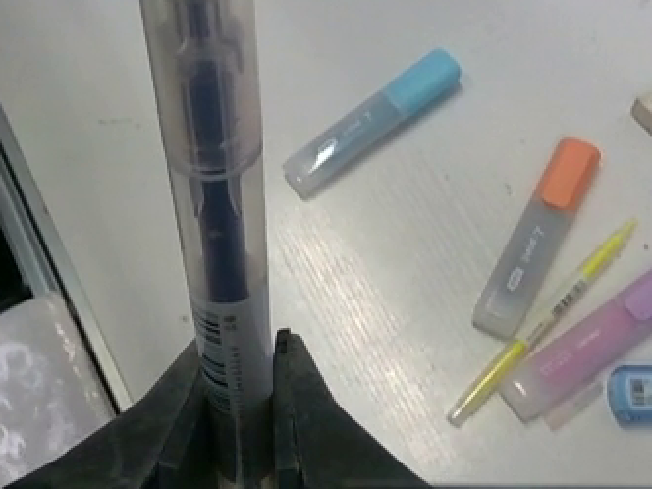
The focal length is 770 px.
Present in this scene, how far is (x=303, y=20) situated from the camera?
492 mm

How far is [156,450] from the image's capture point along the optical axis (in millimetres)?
87

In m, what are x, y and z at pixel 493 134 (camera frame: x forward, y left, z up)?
(0.448, -0.095, 0.063)

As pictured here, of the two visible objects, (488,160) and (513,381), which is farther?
(488,160)

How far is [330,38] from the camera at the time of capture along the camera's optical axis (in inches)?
19.08

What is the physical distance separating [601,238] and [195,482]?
35.7cm

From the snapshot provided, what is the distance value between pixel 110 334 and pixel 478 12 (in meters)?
0.293

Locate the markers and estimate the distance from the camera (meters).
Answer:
(539, 234), 0.410 meters

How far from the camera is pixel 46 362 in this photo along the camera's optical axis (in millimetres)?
420

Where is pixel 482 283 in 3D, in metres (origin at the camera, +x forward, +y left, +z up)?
(0.417, -0.083, -0.021)

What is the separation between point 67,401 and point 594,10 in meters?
0.380

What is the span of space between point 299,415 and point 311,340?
1.040ft

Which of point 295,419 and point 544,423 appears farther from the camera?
point 544,423

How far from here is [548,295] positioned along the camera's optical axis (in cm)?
40.9

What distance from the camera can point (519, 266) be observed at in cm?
40.5

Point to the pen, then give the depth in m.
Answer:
[209, 179], 0.087 m

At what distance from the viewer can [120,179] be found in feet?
1.523

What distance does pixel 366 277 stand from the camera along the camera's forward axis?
425 millimetres
